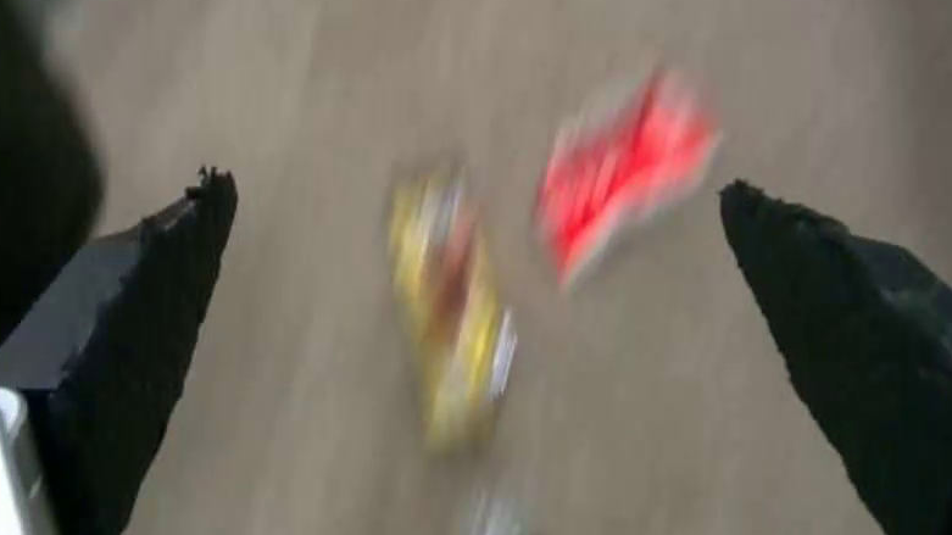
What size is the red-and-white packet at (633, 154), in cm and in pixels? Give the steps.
Physical size: about 16.3 cm
Edges: (539, 225), (701, 105)
Apparent size = sqrt((701 - 539)^2 + (225 - 105)^2) = 202 px
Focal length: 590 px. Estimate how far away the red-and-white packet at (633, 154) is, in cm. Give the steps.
Depth = focal length * physical size / apparent size = 590 * 16.3 / 202 = 47.6 cm
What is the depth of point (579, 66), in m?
0.546
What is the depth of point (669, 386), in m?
0.406
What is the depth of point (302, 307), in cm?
48.2
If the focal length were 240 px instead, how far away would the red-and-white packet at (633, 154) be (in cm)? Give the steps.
Depth = focal length * physical size / apparent size = 240 * 16.3 / 202 = 19.4 cm
